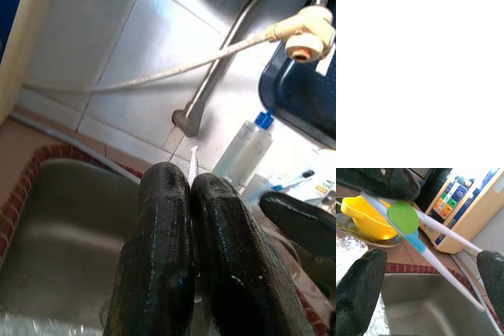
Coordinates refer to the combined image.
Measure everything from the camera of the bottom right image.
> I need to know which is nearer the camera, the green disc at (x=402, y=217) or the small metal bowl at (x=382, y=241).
green disc
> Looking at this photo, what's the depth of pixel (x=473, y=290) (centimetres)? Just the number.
40.6
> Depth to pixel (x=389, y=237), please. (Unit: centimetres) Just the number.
28.3
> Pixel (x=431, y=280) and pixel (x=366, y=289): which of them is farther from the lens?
pixel (x=431, y=280)
